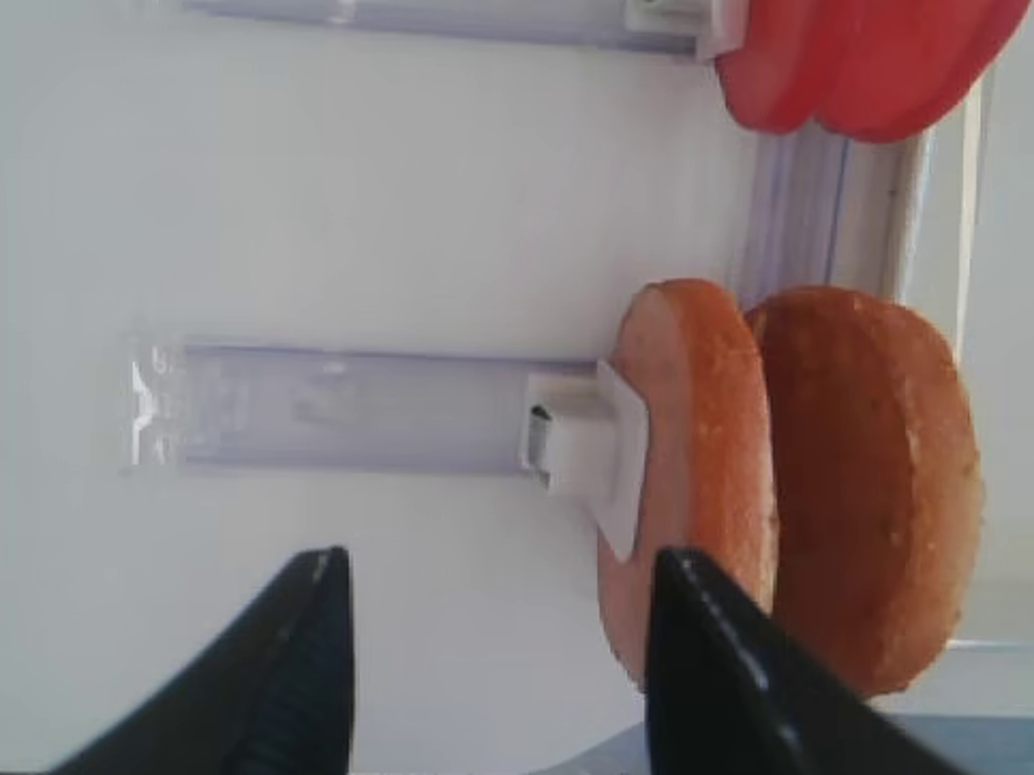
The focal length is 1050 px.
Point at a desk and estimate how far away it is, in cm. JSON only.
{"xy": [3, 204], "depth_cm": 26.9}
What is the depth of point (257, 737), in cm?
7.9
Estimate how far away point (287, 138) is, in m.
0.272
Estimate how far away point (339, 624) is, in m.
0.107
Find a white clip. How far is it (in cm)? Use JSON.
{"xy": [581, 444], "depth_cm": 25.2}
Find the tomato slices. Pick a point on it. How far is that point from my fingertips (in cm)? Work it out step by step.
Where the fingertips would meet: at (505, 590), depth ≈ 12.1 cm
Tomato slices: at (880, 1), depth ≈ 21.8 cm
Forward = object depth − fingertip depth = 21.8 − 12.1 = 9.7 cm
Right of the fingertips ≈ 7.8 cm
Down from the fingertips ≈ -10.0 cm
Distance = √(forward² + right² + down²) = √(9.7² + 7.8² + (-10.0)²) = 16.0 cm
